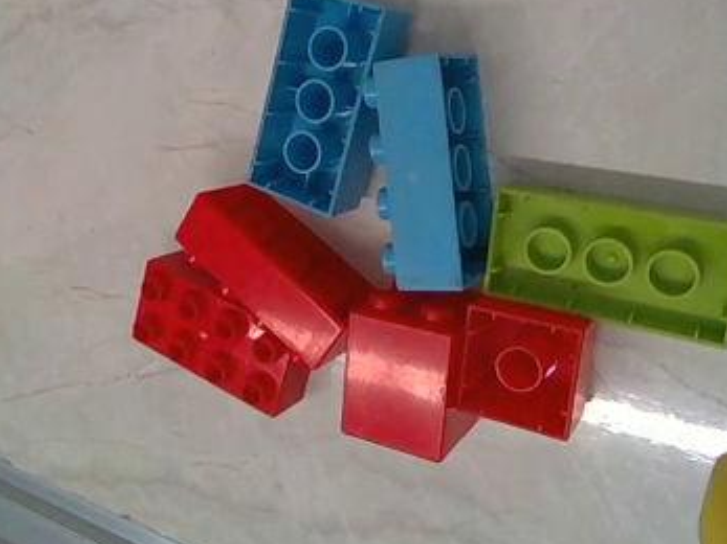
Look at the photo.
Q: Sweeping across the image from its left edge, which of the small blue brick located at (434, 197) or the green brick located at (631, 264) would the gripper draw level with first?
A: the small blue brick
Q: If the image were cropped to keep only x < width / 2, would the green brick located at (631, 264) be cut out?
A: yes
